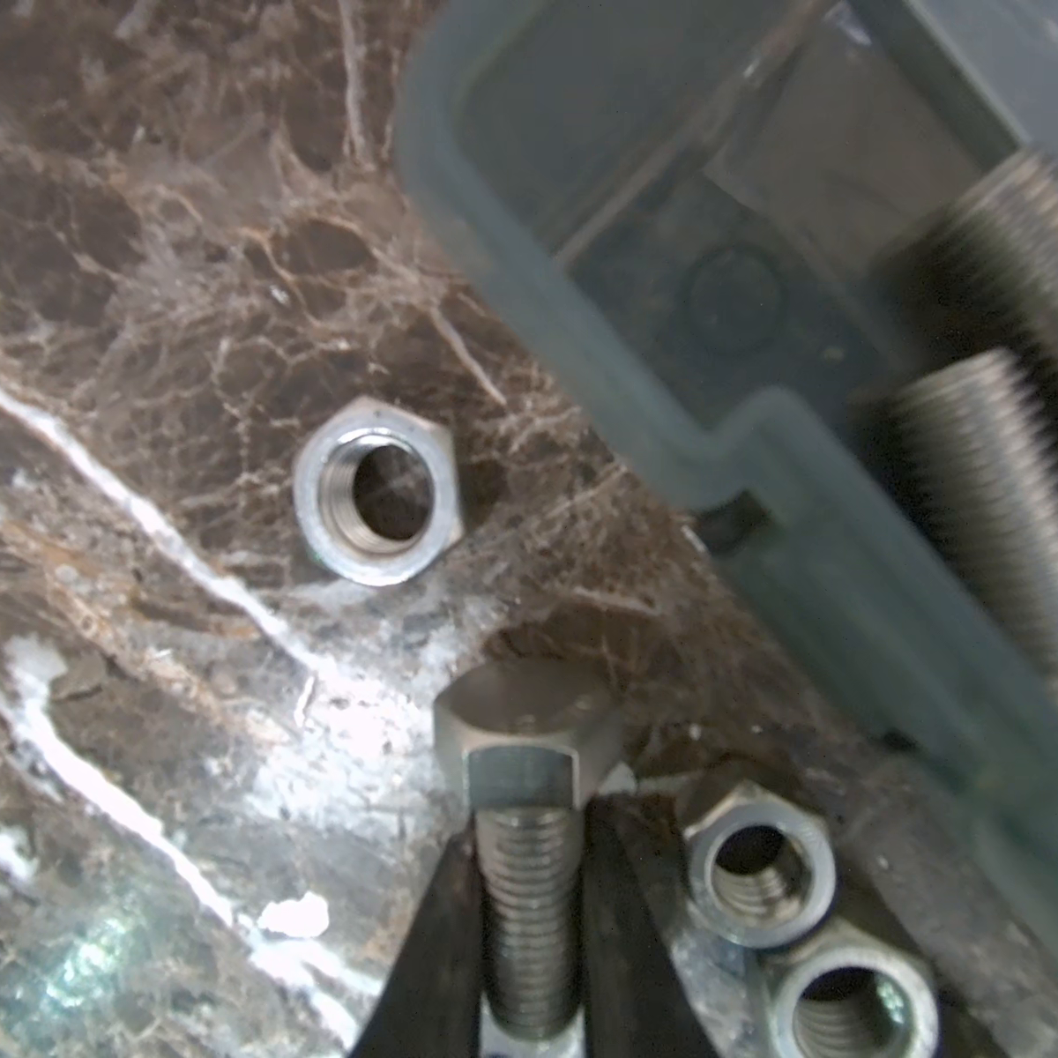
More than 5 cm wide: is that true of the nut at pixel x=355, y=553? Answer: No
For this image, determine the depth of the nut at pixel x=355, y=553. Tell me briefly. Answer: The nut at pixel x=355, y=553 is at a depth of 9 cm.
Give me the range from the camera to the screw at pixel x=526, y=718. Tell me briefly. Answer: From the lens, the screw at pixel x=526, y=718 is about 8 cm away.
